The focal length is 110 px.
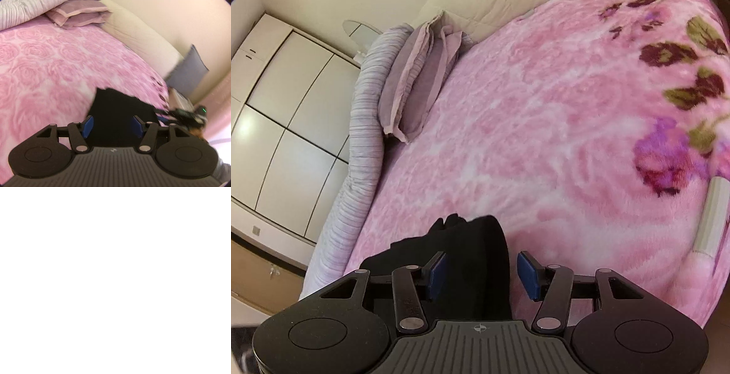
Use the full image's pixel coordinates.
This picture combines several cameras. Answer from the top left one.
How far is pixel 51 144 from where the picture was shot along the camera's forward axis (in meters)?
0.057

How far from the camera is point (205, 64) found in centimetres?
77.3

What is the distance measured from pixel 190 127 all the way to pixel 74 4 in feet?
2.627

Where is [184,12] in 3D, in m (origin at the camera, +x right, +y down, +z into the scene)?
(0.648, -0.741, 0.627)

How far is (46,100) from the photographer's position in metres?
0.220

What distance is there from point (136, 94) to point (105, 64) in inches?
7.37

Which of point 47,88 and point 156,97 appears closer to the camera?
point 47,88

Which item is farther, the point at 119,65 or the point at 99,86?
the point at 119,65

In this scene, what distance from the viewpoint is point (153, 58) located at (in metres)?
0.769

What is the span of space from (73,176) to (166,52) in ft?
2.943

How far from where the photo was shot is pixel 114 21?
73.2cm

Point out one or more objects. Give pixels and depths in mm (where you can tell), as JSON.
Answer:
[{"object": "black garment", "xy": [115, 113]}, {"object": "pink bed blanket", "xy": [47, 75], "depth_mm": 264}]

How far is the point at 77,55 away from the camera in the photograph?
397 millimetres

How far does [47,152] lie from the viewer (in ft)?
0.161

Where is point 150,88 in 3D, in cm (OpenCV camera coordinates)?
(18.9, -2.0, 54.9)

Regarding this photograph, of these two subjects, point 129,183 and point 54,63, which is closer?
point 129,183

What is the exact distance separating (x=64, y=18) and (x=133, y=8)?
690 millimetres

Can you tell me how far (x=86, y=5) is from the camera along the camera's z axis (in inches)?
19.47
